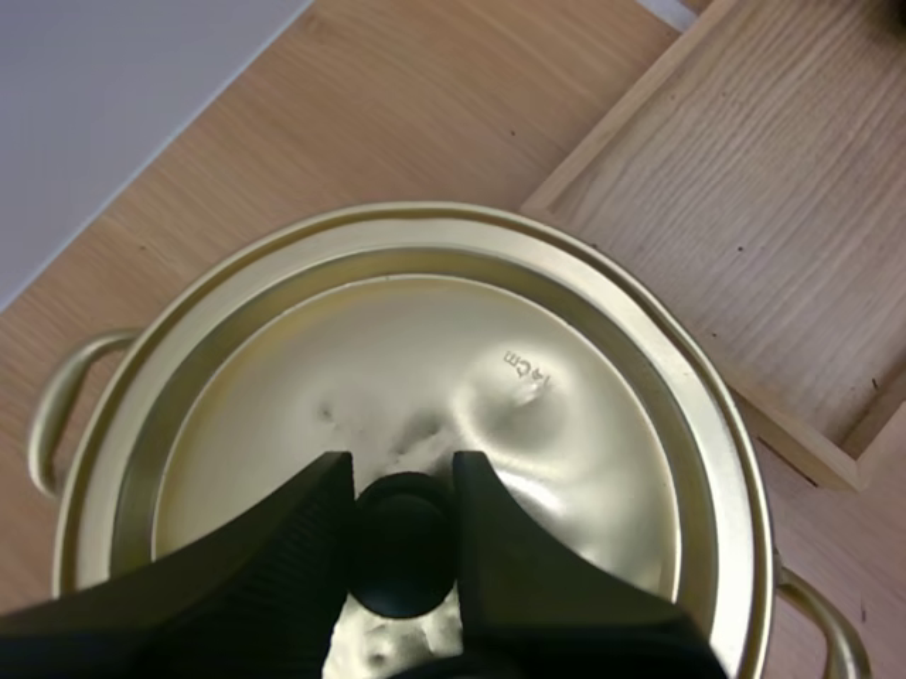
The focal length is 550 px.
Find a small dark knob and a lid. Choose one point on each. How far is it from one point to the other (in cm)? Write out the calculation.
Small dark knob: at (404, 553), depth ≈ 11.6 cm
Lid: at (426, 384), depth ≈ 14.6 cm
Difference in the image plane ≈ 3.4 cm
Depth difference = 14.6 − 11.6 = 3.0 cm
Total distance = √(difference in the image plane² + depth difference²) = √(3.4² + 3.0²) = 4.5 cm
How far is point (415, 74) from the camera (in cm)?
25.0
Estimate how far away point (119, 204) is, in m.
0.245
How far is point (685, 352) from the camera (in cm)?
13.8
